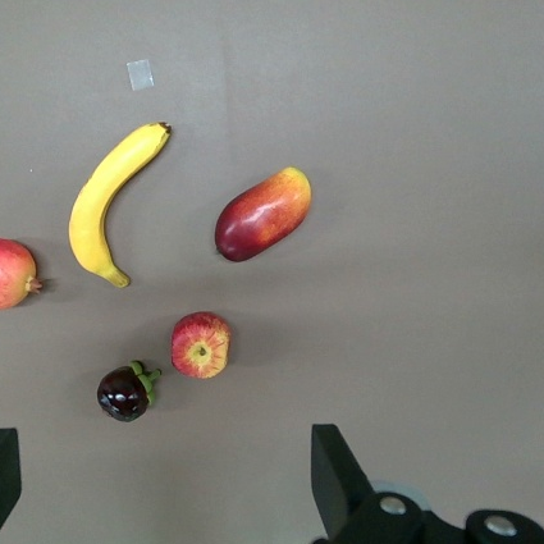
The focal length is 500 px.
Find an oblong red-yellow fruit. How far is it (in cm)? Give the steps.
Pixel: (265, 213)
Opposite edges: (216, 244), (310, 187)
Span in the image = √((310 − 216)² + (244 − 187)²) = 110 px
True span ≈ 11.6 cm
Depth = focal length × true span ÷ span in the image = 500 × 11.6 ÷ 110 = 52.7 cm
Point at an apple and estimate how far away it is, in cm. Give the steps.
Pixel: (200, 341)
Opposite edges: (201, 311), (201, 378)
Span in the image = 378 − 311 = 67 px
True span ≈ 7.1 cm
Depth = focal length × true span ÷ span in the image = 500 × 7.1 ÷ 67 = 53.0 cm
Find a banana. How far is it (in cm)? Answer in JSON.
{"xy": [146, 141], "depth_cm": 52.0}
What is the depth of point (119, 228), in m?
0.571
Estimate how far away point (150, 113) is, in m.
0.547
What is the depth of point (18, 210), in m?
0.569
